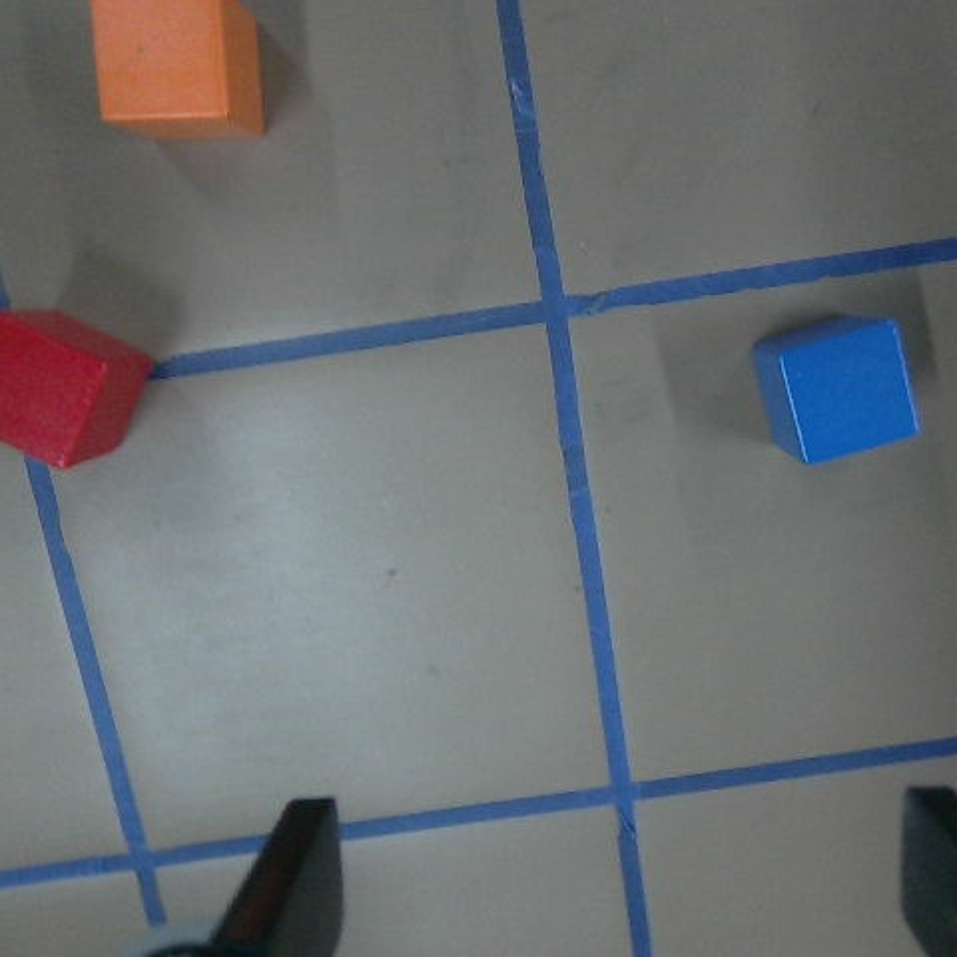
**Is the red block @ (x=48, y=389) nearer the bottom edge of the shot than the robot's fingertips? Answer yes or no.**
No.

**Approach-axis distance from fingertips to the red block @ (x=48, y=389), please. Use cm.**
22.2 centimeters in the pointing direction.

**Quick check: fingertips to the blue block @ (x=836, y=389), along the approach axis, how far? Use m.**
I'd say 0.223 meters.

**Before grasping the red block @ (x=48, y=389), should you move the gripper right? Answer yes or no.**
No.

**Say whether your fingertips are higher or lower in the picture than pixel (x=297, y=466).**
The fingertips are lower in the picture.

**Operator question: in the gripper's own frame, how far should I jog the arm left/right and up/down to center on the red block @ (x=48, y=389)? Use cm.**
Move 21.5 centimeters left and 7.4 centimeters up.

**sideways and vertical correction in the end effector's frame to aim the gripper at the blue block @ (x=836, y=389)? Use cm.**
It's 10.5 centimeters right and 7.4 centimeters up.

